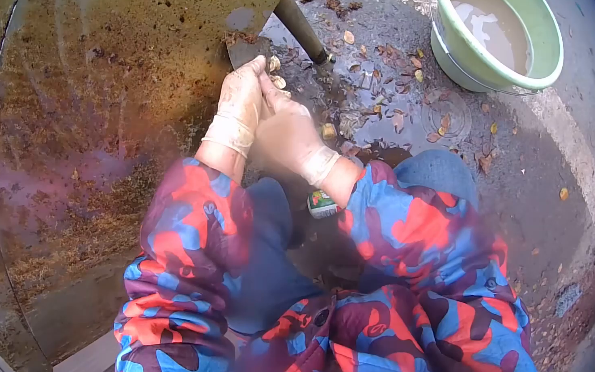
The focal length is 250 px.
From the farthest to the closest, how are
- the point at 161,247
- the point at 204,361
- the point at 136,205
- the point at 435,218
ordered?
the point at 136,205, the point at 435,218, the point at 161,247, the point at 204,361

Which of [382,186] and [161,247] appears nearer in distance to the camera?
[161,247]

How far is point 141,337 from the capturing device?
0.15 meters

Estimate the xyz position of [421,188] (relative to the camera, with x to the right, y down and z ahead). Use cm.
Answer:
(14.6, 0.2, 26.5)

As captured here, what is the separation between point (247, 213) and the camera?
0.883 feet

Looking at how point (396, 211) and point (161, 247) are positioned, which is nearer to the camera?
point (161, 247)

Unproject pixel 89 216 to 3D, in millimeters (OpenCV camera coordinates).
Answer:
(-228, 33, 200)

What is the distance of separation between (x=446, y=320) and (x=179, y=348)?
0.803ft

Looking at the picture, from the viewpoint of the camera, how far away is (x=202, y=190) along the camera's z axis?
0.24 meters

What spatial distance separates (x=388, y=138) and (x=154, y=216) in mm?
614

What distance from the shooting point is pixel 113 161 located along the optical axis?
20.3 cm

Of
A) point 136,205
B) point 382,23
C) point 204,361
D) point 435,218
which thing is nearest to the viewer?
point 204,361

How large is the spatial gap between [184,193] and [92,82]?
0.15 meters

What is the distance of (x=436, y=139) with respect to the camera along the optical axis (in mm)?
612

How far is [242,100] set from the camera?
10.30 inches

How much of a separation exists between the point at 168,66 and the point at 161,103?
4.2 cm

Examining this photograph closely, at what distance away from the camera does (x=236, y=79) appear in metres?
0.26

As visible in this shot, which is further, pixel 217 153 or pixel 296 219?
pixel 296 219

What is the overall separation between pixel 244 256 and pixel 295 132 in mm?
154

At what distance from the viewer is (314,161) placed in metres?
0.28

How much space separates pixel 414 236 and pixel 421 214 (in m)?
0.03

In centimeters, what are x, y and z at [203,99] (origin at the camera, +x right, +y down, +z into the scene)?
(-11.8, -11.3, 28.8)

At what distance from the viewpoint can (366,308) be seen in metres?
0.22
